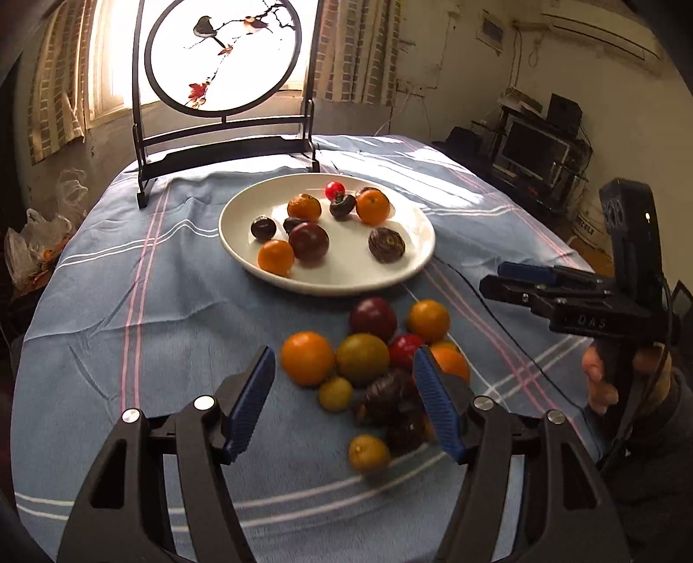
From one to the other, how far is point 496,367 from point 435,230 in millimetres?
215

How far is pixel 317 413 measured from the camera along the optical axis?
171 millimetres

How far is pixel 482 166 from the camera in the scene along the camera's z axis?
3.611 ft

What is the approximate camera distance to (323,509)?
0.120 metres

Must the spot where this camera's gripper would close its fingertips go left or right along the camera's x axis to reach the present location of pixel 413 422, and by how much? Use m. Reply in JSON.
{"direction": "right", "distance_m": 0.045}

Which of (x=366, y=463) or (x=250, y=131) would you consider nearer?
(x=366, y=463)

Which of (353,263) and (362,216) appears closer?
(353,263)

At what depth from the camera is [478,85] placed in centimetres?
115.1

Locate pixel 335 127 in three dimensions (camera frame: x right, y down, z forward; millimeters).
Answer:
(-37, -755, 1130)

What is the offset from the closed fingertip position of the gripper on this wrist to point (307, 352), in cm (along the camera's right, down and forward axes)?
(-2.4, 1.1, 4.3)

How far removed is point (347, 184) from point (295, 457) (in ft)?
1.222

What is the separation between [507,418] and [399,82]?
1.505 metres

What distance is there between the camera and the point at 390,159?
62.7 centimetres

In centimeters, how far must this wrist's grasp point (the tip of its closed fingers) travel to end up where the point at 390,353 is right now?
7.4

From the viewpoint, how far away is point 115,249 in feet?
0.850

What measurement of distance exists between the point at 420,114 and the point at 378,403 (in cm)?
153.8

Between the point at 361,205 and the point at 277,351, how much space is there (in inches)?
8.47

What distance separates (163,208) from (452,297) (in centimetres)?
43.3

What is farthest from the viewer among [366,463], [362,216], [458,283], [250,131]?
[250,131]

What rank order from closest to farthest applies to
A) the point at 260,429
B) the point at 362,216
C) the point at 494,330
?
1. the point at 260,429
2. the point at 494,330
3. the point at 362,216

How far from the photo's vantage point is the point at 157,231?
0.299 meters

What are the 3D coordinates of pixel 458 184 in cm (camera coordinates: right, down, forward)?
(26.9, -23.5, 55.4)

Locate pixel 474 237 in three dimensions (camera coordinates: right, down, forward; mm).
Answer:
(209, -76, 385)

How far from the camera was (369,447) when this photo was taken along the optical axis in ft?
0.458

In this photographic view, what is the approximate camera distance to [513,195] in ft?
3.175

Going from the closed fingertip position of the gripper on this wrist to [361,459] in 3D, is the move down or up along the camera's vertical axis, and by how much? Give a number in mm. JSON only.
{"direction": "down", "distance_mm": 70}
